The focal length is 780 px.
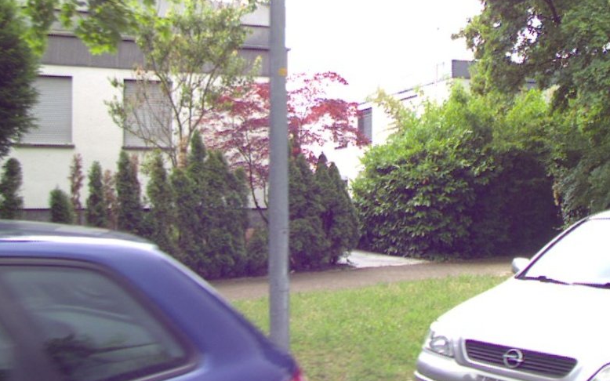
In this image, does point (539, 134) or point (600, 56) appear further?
point (539, 134)

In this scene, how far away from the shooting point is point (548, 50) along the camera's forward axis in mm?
15372

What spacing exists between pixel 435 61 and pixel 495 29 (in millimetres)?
12739

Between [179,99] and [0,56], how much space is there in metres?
3.68

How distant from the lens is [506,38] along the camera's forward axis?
511 inches

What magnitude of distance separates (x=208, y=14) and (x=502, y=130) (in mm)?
6462

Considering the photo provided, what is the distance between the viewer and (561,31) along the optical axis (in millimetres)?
12612

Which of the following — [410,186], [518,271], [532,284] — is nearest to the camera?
[532,284]

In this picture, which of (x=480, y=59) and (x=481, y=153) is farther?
(x=481, y=153)

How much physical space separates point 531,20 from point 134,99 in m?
7.59

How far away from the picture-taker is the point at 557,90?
15.9 m

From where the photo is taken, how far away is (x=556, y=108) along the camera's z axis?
15.9m

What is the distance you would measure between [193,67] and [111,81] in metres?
1.89

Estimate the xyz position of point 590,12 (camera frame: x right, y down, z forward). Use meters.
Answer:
(4.25, -2.56, 11.65)

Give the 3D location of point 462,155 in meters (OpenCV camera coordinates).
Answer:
(3.31, -0.71, 16.46)

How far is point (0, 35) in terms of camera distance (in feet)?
33.2

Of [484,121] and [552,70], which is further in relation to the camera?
[484,121]

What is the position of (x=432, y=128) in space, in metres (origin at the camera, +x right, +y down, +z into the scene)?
(2.80, -1.31, 17.15)

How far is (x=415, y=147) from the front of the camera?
16251mm

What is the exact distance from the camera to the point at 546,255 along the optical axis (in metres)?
5.44

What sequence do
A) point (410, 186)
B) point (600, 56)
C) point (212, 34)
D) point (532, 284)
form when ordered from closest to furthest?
point (532, 284) < point (600, 56) < point (212, 34) < point (410, 186)

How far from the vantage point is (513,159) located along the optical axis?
17.4 metres

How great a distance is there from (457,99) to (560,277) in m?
12.1
